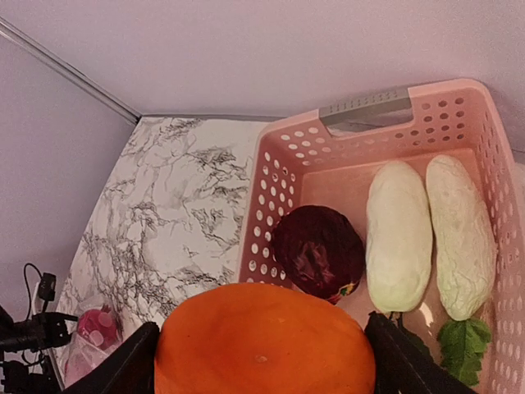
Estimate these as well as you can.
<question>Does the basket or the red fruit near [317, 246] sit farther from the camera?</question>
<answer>I'd go with the basket.</answer>
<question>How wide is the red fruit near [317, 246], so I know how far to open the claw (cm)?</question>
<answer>I'd estimate 6.5 centimetres.</answer>
